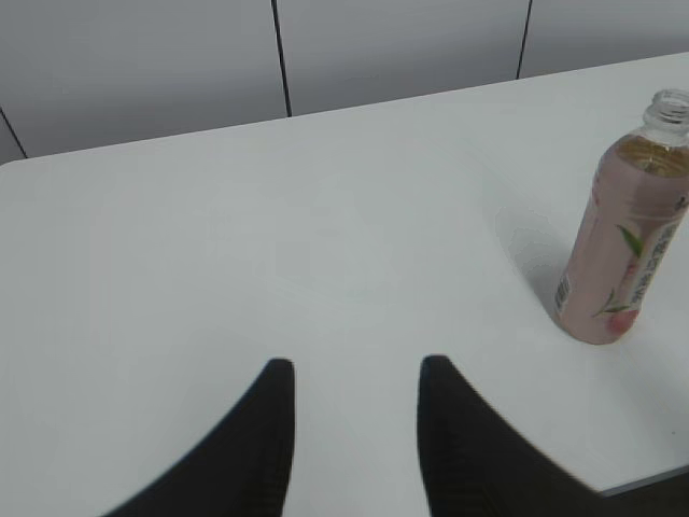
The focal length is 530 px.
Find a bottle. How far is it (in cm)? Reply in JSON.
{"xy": [640, 193], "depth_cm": 33.7}
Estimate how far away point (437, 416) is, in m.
0.098
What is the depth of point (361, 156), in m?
0.642
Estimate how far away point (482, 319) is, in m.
0.454
